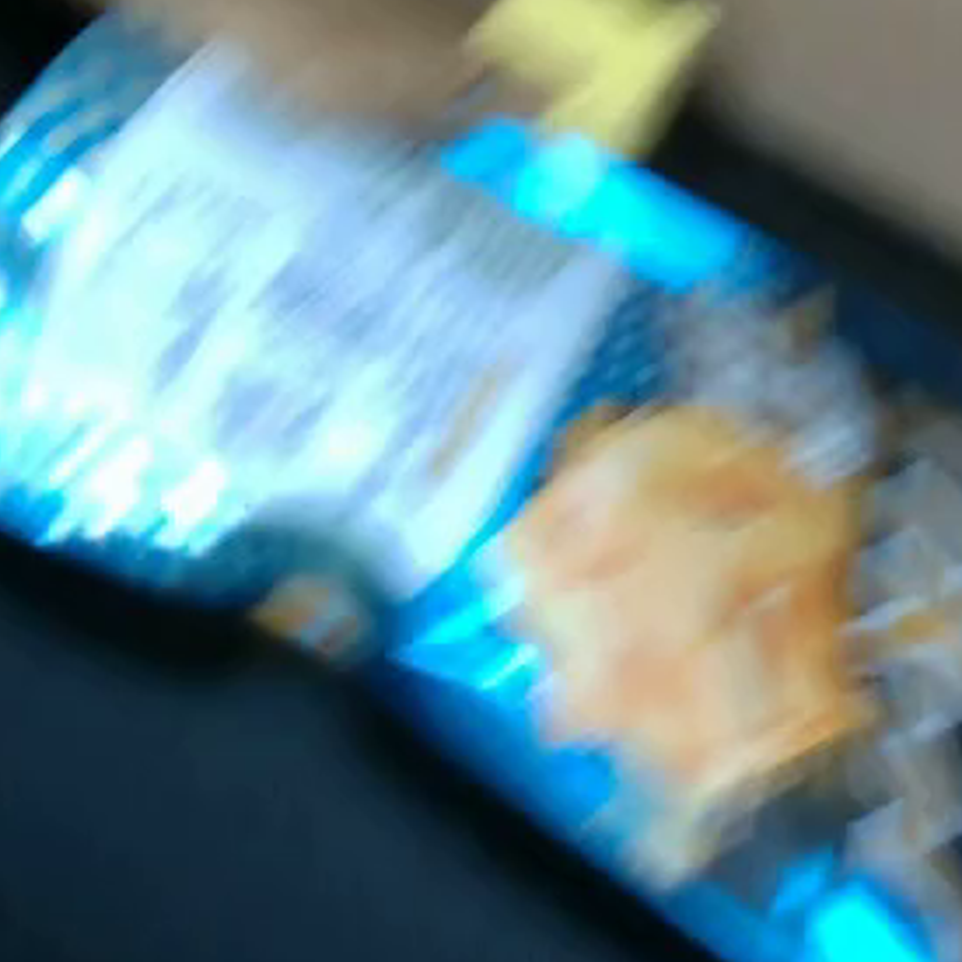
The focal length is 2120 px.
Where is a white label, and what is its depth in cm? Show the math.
Position in the image: (316, 313)
Edges: (91, 196), (534, 443)
Apparent size = √((534 - 91)² + (443 - 196)²) = 507 px
Real size ≈ 9.0 cm
Depth = focal length · real size / apparent size = 2120 · 9.0 / 507 = 37.6 cm
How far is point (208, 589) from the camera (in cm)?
38.2
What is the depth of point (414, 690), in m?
0.372
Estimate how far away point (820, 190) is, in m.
0.465
